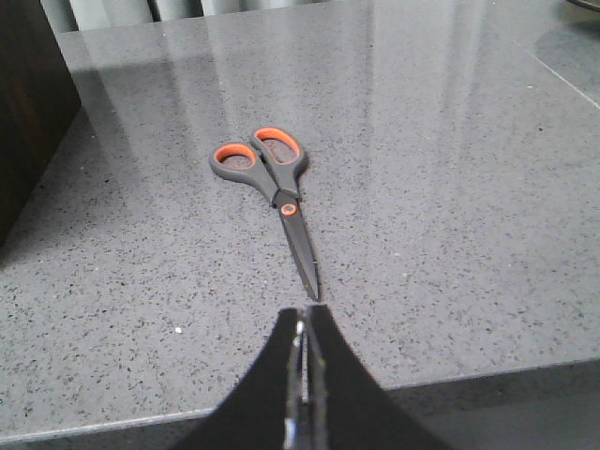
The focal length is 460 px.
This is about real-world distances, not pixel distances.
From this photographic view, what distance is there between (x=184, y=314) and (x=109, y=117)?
28.5 centimetres

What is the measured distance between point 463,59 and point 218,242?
0.366m

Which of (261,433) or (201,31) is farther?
(201,31)

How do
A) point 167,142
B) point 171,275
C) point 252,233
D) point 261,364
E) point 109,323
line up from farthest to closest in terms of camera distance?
point 167,142 > point 252,233 > point 171,275 > point 109,323 > point 261,364

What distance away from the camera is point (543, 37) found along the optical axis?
0.548 metres

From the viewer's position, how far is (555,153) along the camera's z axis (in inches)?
14.66

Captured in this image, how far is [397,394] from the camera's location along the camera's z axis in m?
0.236

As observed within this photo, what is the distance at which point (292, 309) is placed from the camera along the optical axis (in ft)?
0.351

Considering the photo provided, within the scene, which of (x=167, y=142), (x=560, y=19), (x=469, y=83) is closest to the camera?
(x=167, y=142)

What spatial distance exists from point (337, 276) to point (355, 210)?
0.065m

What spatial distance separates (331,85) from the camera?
0.495 metres

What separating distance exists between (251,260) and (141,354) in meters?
0.089

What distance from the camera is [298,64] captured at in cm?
54.5

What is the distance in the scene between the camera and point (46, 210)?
36.2cm

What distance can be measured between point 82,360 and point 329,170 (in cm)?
22.3

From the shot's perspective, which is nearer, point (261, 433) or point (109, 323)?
point (261, 433)

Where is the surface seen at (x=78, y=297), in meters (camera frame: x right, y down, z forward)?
(-0.142, 0.052, 0.292)

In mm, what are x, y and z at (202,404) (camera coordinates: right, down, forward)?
(-51, 96, 233)

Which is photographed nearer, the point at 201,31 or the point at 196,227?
the point at 196,227

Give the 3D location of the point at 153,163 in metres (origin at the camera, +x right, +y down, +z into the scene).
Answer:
(-0.132, -0.045, 0.403)

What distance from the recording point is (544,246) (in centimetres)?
29.7

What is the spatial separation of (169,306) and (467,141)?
0.907 feet

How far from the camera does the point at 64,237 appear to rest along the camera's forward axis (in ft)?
1.105
